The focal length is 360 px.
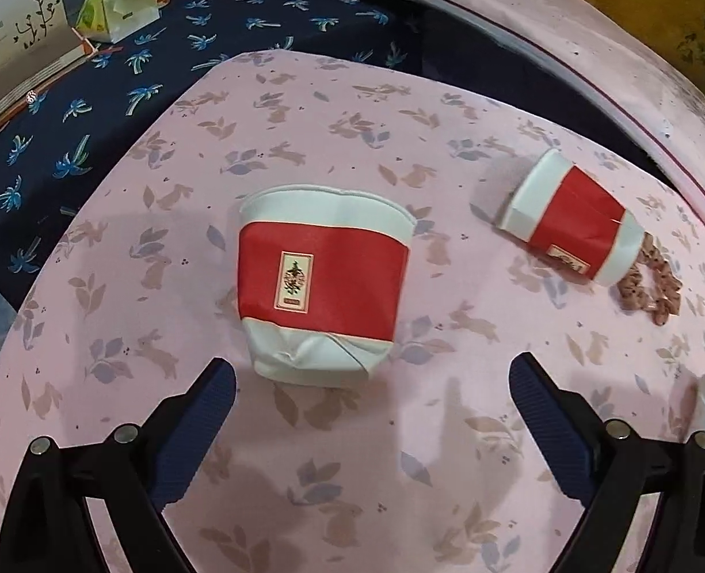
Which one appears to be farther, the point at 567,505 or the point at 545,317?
the point at 545,317

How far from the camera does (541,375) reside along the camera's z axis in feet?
0.308

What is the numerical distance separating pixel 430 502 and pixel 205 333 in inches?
5.32

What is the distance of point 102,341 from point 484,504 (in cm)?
21.1

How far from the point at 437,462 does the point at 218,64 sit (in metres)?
0.406

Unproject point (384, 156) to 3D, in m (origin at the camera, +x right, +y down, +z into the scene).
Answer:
(0.022, -0.089, 0.232)

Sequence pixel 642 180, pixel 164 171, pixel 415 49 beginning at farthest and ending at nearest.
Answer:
pixel 415 49
pixel 642 180
pixel 164 171

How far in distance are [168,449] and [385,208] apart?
0.136 metres

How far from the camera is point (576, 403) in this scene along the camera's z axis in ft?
0.255

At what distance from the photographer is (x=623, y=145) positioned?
11.73 inches

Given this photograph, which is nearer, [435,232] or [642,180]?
[435,232]

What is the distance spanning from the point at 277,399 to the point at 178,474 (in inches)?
3.38

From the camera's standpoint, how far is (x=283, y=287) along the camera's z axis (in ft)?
0.495

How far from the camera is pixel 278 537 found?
0.127 metres

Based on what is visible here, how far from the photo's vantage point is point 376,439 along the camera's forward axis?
0.151m

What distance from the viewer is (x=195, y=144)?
22.9 cm

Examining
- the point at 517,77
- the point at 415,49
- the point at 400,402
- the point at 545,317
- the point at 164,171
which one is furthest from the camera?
the point at 415,49

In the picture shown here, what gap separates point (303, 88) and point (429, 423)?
0.887 ft

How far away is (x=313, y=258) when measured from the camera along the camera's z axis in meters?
0.156

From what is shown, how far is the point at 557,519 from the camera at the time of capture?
0.436 ft

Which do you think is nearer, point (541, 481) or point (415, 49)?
point (541, 481)

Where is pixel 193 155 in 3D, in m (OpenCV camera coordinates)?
(-0.116, -0.092, 0.224)

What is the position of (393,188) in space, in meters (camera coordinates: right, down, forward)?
(0.026, -0.062, 0.218)
